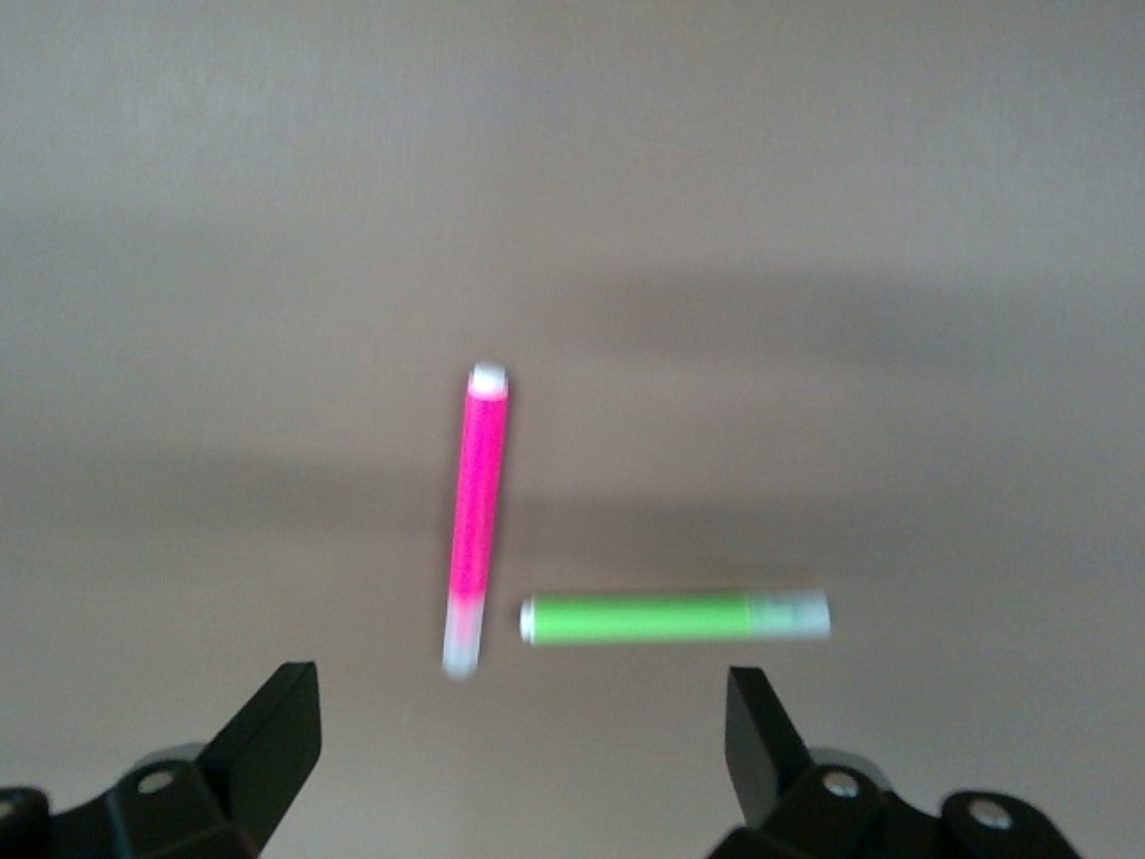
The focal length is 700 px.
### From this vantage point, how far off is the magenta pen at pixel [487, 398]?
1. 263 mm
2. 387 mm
1

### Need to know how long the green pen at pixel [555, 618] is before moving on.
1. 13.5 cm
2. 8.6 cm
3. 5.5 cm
1

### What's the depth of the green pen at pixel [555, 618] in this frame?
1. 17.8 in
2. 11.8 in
2

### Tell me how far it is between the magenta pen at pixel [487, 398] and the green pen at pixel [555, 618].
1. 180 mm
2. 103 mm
2

